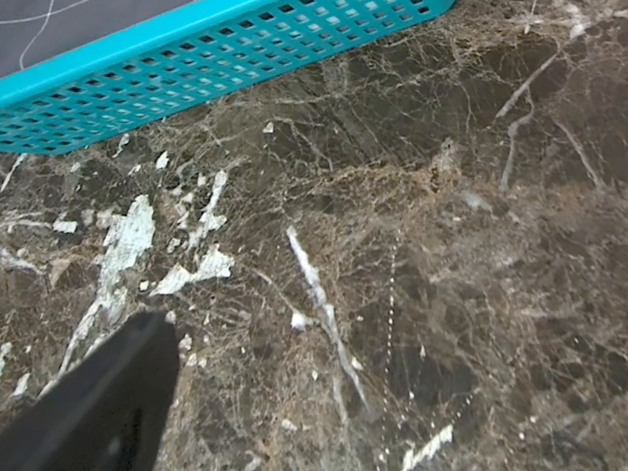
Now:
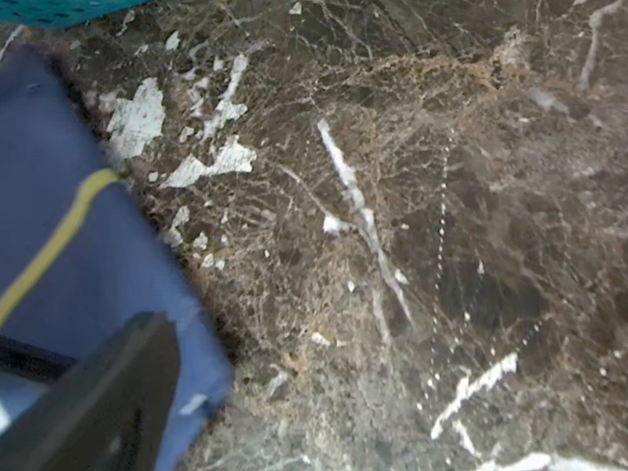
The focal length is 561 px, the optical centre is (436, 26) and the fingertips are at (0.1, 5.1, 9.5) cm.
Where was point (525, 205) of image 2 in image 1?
[458, 293]
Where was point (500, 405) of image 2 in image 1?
out of view
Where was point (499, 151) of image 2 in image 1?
[437, 247]
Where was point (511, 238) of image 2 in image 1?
[447, 323]
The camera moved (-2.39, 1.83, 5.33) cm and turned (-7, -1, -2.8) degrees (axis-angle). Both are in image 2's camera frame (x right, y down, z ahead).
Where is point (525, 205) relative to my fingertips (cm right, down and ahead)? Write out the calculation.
Match in image 1: (458, 293)
Lens distortion: small
Corrected for the turn = (458, 293) rotated by (7, 1, 2.8) degrees = (456, 214)
Parallax in x = 456 - 525 = -69 px
Pixels from centre = 456 - 436 = 20 px
Depth = (focal length * move right - pixels from centre * move ahead) / parallax = (561 * (-2.39) - 20 * 5.33) / (-69) = (-1340.79 - 106.6) / (-69) = -1447.39 / (-69) = 21.0 cm
Right of the camera ~ 3.3 cm
Down from the camera ~ 6.3 cm
Offset = (right, down, depth) - fingertips = (3.3, 6.3, 21.0) - (0.1, 5.1, 9.5) = (3.2, 1.2, 11.5) cm
Between the fingers? no
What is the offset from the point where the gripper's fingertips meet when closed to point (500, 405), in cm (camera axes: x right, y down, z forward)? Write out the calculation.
Match in image 1: out of view, so can't triangulate
Depth by eye ~ 18.8 cm
Right of the camera ~ 2.1 cm
Down from the camera ~ 11.9 cm
Offset = (right, down, depth) - fingertips = (2.1, 11.9, 18.8) - (0.1, 5.1, 9.5) = (2.0, 6.8, 9.3) cm
Between the fingers? no
